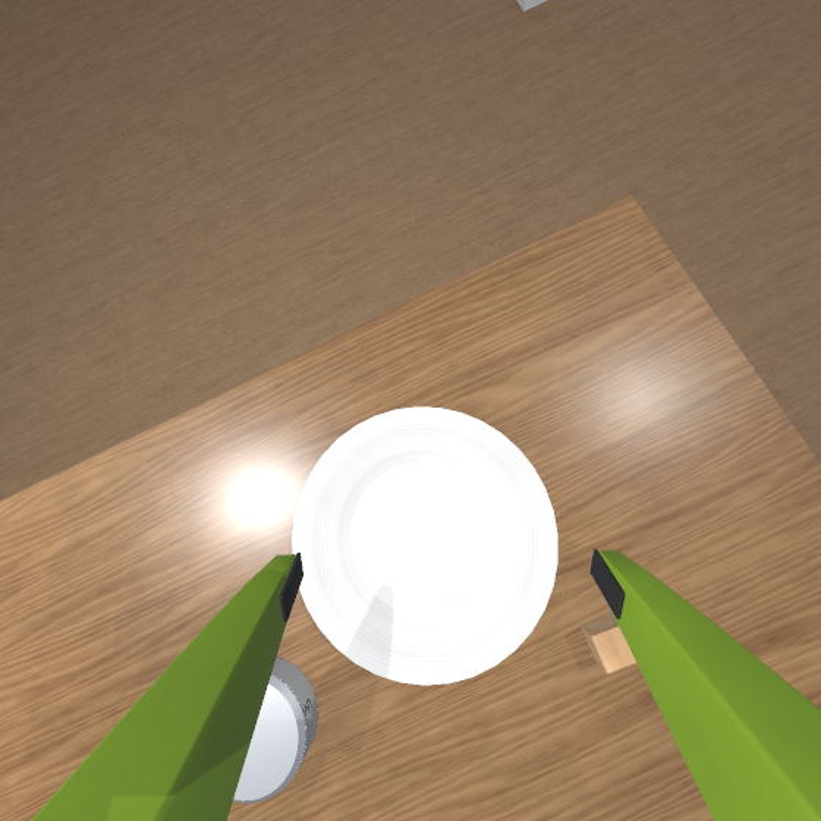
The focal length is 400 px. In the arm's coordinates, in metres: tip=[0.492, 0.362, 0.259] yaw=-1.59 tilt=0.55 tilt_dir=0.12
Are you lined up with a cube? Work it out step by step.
Cube: pixel (609, 644)
Spot straight below the gripper: (449, 519)
Gap right in the image ≈ 0.111 m
Gap up in the image ≈ -0.084 m
Image right, in the arm's axes = (cos(yaw), sin(yaw)) = (cos(-1.59), sin(-1.59)) = (-0.019, -1.000)
Image up, in the arm's axes = (-sin(yaw), cos(yaw)) = (1.000, -0.019)
Move = gap right × image right + gap up × image up = 0.111 × (-0.019, -1.000) + (-0.084) × (1.000, -0.019) = (-0.086, -0.109) m
Goal = tip + move = (0.492, 0.362) + (-0.086, -0.109) = (0.406, 0.253) m
Distance to move = √((-0.086)² + (-0.109)²) = 0.139 m
Lined up (within 0.02 m)? 0.139 ≥ 0.02, so no
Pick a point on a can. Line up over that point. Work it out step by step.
Can: pixel (279, 735)
Spot straight below the gripper: (449, 519)
Gap right in the image ≈ -0.124 m
Gap up in the image ≈ -0.145 m
Image right, in the arm's axes = (cos(yaw), sin(yaw)) = (cos(-1.59), sin(-1.59)) = (-0.019, -1.000)
Image up, in the arm's axes = (-sin(yaw), cos(yaw)) = (1.000, -0.019)
Move = gap right × image right + gap up × image up = -0.124 × (-0.019, -1.000) + (-0.145) × (1.000, -0.019) = (-0.143, 0.127) m
Goal = tip + move = (0.492, 0.362) + (-0.143, 0.127) = (0.349, 0.489) m
Distance to move = √((-0.143)² + 0.127²) = 0.191 m
Lined up before moving (within 0.02 m)? 0.191 ≥ 0.02, so no
